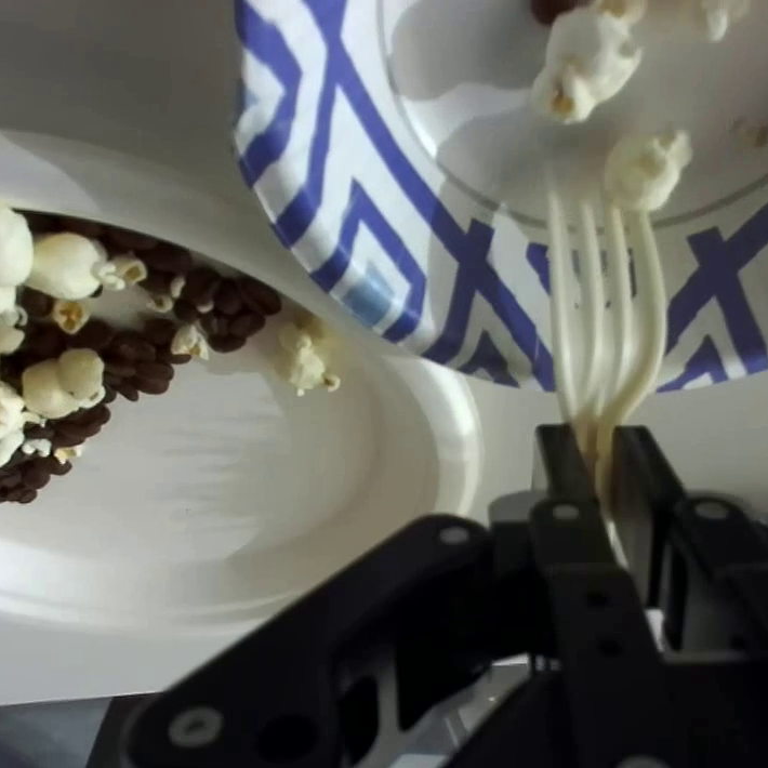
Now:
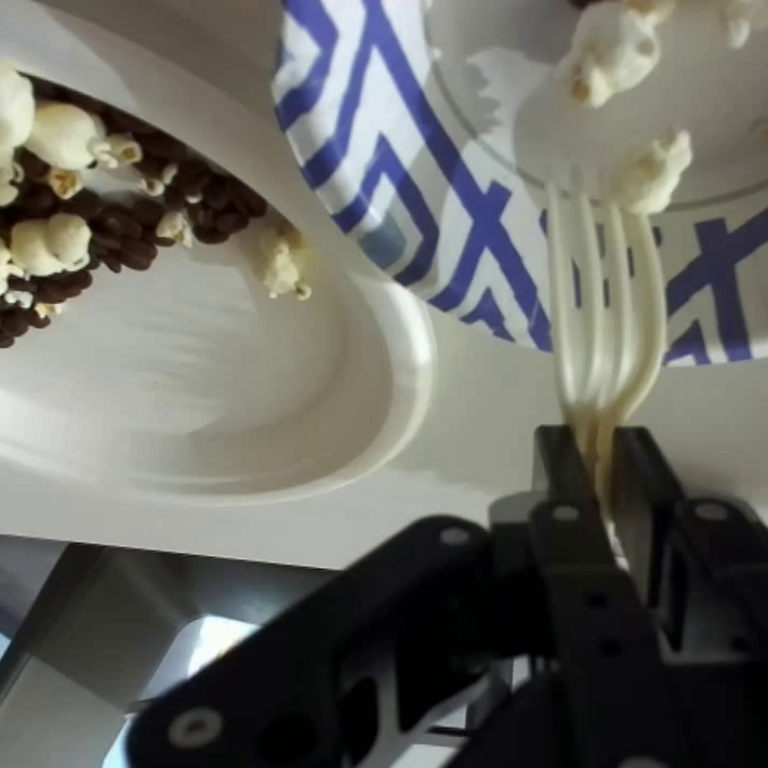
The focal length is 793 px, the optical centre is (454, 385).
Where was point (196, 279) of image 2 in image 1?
[217, 392]
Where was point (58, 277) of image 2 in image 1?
[75, 417]
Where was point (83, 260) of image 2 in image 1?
[99, 393]
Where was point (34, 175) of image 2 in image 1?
[37, 316]
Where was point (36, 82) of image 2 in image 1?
[31, 216]
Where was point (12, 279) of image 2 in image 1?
[28, 428]
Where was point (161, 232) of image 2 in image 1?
[176, 349]
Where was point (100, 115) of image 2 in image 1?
[99, 238]
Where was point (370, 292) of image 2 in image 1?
[404, 371]
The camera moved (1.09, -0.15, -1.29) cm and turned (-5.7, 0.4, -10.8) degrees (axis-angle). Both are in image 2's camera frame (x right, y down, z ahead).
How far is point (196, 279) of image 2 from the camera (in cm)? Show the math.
Match in image 1: (217, 392)
Lens distortion: small
Without the rotation = (217, 392) rotated by (5.7, -0.4, 10.8) degrees = (220, 268)
Parallax in x = 220 − 196 = 24 px
Pixels from centre = 220 − 454 = -234 px
Depth = (focal length × move right − pixels from centre × move ahead) / parallax = (793 × 1.09 − (-234) × (-1.29)) / 24 = (864.37 − 301.86) / 24 = 562.51 / 24 = 23.4 cm
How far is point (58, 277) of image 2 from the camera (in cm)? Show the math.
Match in image 1: (75, 417)
Lens distortion: small
Without the rotation = (75, 417) rotated by (5.7, -0.4, 10.8) degrees = (74, 266)
Parallax in x = 74 − 58 = 16 px
Pixels from centre = 74 − 454 = -380 px
Depth = (focal length × move right − pixels from centre × move ahead) / parallax = (793 × 1.09 − (-380) × (-1.29)) / 16 = (864.37 − 490.2) / 16 = 374.17 / 16 = 23.4 cm
